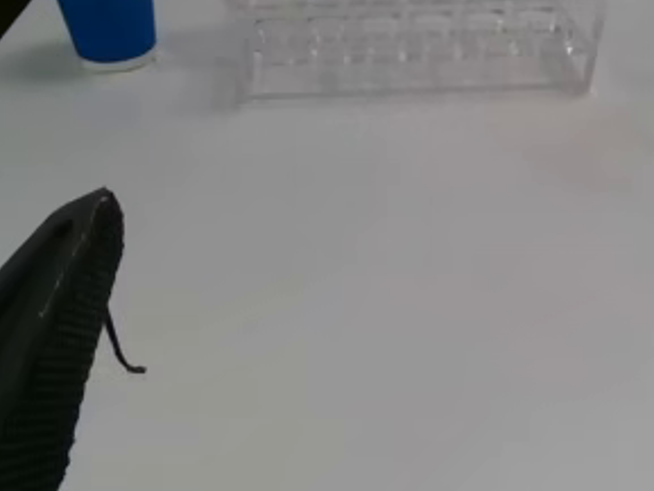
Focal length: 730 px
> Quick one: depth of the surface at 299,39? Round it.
~47 cm.
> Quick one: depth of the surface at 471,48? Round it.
~48 cm.
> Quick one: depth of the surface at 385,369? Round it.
~31 cm.
